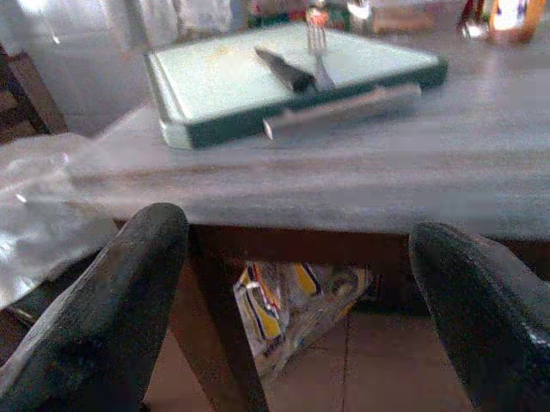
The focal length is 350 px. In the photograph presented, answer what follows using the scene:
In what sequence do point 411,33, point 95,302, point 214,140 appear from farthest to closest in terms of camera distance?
point 411,33
point 214,140
point 95,302

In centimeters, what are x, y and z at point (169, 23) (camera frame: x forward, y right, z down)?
(74.6, -23.1, -39.3)

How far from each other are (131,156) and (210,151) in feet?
0.21

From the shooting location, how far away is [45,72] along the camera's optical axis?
960 millimetres

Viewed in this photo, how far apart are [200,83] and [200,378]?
14.79 inches

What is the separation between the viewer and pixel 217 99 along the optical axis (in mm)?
295

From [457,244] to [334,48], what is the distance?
0.38m

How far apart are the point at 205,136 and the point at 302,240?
11.5 centimetres

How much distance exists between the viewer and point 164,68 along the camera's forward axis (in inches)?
16.75

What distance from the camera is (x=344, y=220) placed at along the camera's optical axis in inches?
7.82

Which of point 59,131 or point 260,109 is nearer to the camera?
point 260,109

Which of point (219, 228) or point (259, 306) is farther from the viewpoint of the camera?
point (259, 306)

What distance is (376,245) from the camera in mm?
206

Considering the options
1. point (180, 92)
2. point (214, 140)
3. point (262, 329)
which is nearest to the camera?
point (214, 140)

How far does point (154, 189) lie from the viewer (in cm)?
23.1

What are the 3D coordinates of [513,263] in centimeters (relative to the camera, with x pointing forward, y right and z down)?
(6.9, 4.8, 1.2)

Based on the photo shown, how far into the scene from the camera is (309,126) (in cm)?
26.3

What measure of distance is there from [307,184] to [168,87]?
0.727 ft

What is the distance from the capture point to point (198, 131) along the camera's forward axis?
266 millimetres

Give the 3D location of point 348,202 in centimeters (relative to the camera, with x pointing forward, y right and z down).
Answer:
(19.6, 4.0, -0.2)

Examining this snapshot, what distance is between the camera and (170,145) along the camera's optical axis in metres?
0.28
